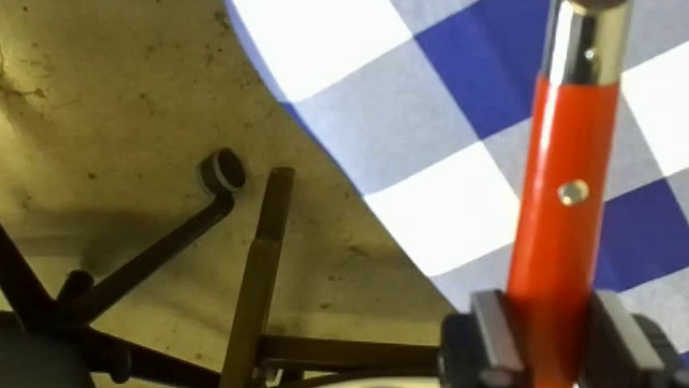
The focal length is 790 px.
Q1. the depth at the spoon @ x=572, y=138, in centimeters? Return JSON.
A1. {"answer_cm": 13.9}

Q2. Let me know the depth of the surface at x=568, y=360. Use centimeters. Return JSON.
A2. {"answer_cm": 15.7}

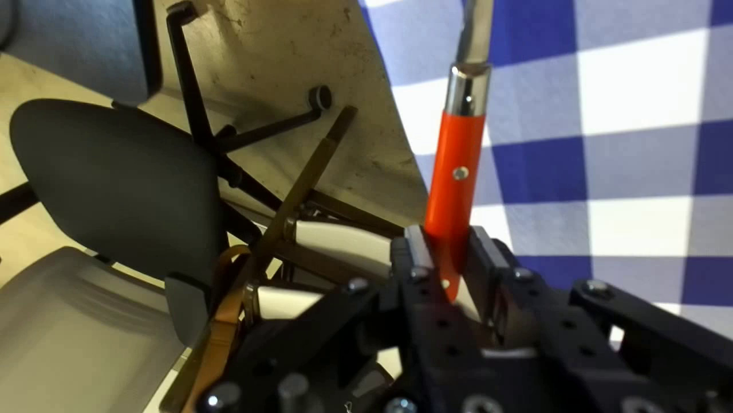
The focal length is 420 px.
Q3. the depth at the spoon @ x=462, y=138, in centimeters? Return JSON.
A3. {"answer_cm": 13.8}

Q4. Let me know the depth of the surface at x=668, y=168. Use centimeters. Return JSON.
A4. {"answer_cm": 20.7}

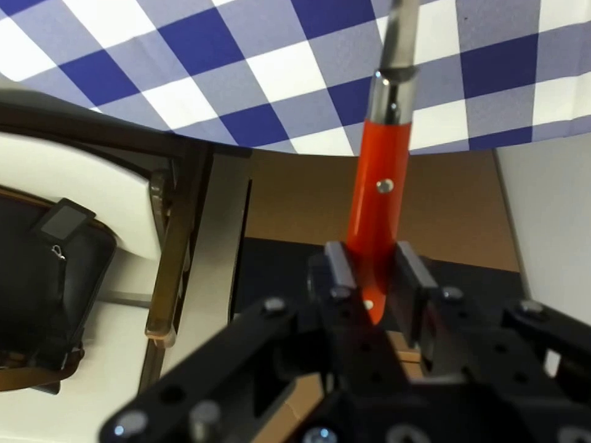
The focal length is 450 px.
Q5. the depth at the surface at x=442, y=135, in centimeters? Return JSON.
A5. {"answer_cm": 35.2}

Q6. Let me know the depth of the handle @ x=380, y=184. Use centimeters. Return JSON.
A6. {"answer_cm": 14.6}

